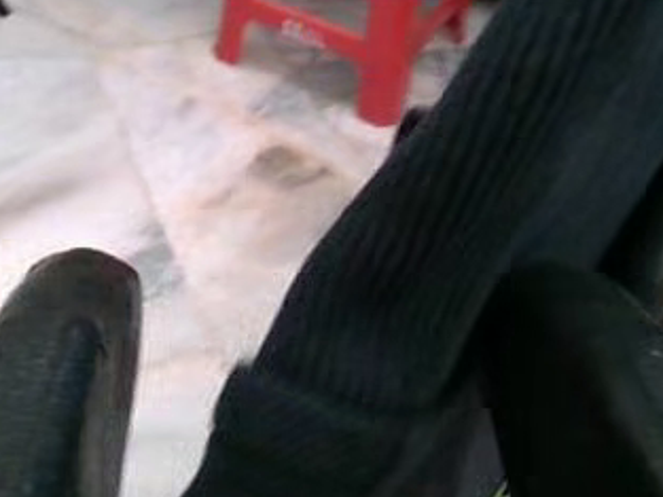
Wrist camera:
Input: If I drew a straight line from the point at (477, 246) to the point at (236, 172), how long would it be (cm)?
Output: 114.1
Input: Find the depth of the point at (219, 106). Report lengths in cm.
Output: 129.6
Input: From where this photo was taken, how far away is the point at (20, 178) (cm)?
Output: 114.1
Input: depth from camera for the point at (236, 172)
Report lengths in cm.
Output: 120.6
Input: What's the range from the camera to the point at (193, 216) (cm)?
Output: 113.7
